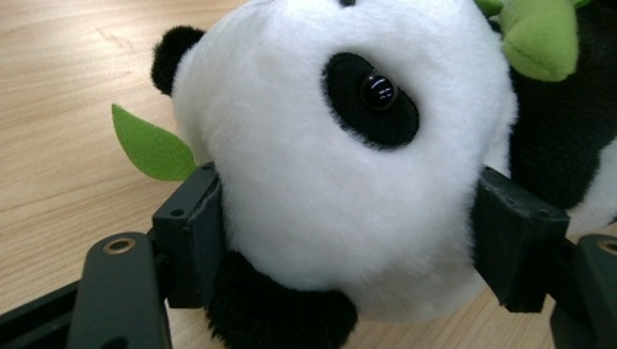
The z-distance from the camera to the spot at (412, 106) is 0.092 m.
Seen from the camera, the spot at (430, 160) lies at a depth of 0.090 m.
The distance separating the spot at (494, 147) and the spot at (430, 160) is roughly 0.028 m.
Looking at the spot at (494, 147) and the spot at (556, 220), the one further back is the spot at (494, 147).
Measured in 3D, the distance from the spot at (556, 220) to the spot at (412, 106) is 0.046 m.
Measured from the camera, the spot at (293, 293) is 0.082 m away.
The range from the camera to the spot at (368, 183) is 0.086 m.
